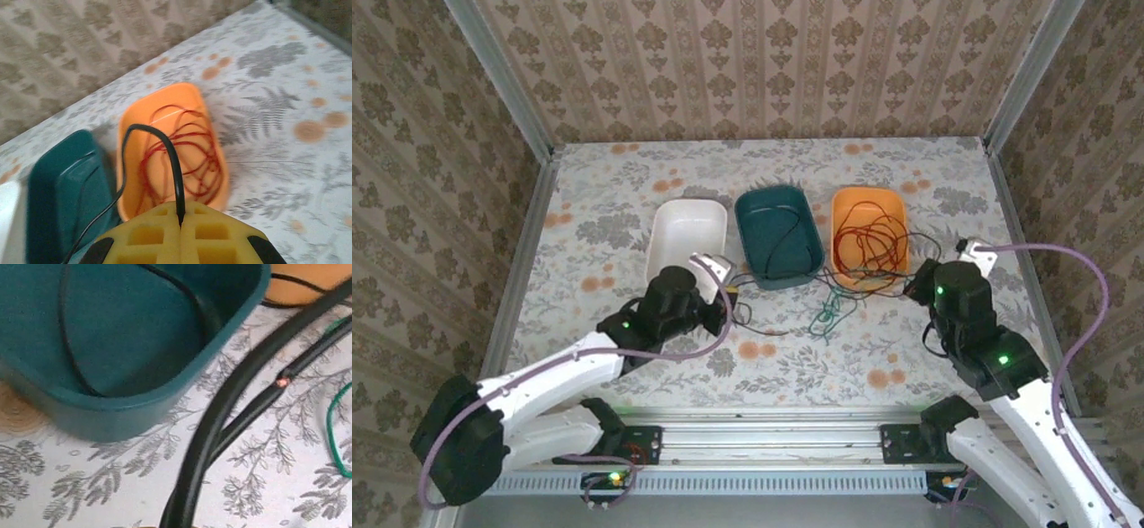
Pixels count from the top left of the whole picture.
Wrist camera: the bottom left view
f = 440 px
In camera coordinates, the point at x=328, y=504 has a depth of 25 cm.
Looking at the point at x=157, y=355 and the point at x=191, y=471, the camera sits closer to the point at x=191, y=471.
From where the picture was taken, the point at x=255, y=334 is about 31 cm away.
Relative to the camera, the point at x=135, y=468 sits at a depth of 25 cm.
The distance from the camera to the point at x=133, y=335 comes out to 29 cm.
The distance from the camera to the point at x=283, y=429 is 27 cm.
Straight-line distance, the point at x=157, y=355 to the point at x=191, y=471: 21 cm.
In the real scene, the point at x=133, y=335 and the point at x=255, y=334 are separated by 9 cm, point to point.
